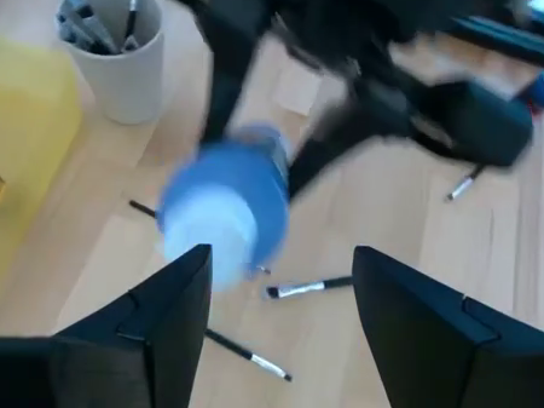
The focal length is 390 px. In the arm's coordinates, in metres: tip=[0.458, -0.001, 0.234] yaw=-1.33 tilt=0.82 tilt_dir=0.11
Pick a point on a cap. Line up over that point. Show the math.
Cap: pixel (216, 219)
Spot straight below the gripper: (220, 344)
Offset right in the image ≈ -0.018 m
Offset up in the image ≈ 0.016 m
Image right, in the arm's axes = (cos(yaw), sin(yaw)) = (cos(-1.33), sin(-1.33)) = (0.238, -0.971)
Image up, in the arm's axes = (-sin(yaw), cos(yaw)) = (0.971, 0.238)
Move = offset right × image right + offset up × image up = -0.018 × (0.238, -0.971) + 0.016 × (0.971, 0.238) = (0.011, 0.021) m
Goal = tip + move = (0.458, -0.001) + (0.011, 0.021) = (0.469, 0.020) m
Distance to move = √(0.011² + 0.021²) = 0.024 m
Lined up to begin with (within 0.02 m)? 0.024 ≥ 0.02, so no
